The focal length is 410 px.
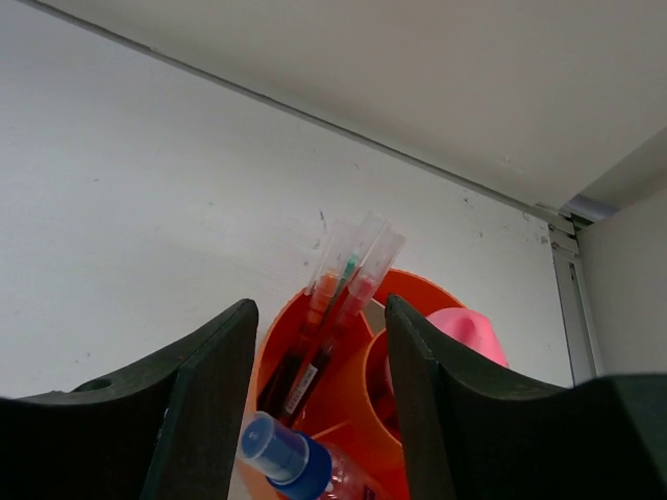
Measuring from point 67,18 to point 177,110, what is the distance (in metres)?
0.154

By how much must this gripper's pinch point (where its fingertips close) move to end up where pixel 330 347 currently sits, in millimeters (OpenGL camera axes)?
(3, -30, -65)

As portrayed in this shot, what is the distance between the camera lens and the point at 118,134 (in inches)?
13.52

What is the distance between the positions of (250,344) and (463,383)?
8.2 cm

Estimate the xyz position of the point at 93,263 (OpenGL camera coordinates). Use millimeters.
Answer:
(-167, -7, -281)

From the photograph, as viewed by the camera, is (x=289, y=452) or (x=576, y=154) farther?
(x=576, y=154)

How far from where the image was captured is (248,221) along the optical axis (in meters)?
0.343

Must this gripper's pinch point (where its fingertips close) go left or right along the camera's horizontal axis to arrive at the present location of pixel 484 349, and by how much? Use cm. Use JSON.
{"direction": "right", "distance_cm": 6.2}

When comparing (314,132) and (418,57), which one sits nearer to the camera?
(418,57)

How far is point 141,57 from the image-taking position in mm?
398

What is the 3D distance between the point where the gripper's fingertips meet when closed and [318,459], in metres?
0.058

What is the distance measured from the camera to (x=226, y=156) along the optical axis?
37.1 cm

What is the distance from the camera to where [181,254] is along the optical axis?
30.7cm

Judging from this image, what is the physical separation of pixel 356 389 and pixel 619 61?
1.224 ft

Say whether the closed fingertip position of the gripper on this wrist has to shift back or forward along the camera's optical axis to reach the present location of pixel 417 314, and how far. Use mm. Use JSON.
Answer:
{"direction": "back", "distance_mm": 27}

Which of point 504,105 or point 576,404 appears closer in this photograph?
point 576,404

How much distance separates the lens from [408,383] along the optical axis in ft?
0.341

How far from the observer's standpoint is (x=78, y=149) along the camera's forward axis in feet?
1.060

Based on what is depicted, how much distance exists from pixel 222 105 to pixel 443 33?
0.217 metres

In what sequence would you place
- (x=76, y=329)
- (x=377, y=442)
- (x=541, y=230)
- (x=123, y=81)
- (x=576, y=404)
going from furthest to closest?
(x=541, y=230)
(x=123, y=81)
(x=76, y=329)
(x=377, y=442)
(x=576, y=404)

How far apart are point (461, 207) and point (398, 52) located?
6.70 inches

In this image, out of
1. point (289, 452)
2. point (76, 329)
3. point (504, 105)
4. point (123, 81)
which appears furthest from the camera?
point (504, 105)

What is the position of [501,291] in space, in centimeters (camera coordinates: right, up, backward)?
(16.2, -3.7, -40.1)

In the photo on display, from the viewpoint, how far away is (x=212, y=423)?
0.095 metres

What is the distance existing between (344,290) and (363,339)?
27 mm

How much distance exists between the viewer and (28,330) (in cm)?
24.7

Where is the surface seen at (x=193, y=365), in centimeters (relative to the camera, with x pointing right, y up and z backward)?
(-3.0, -2.4, -8.6)
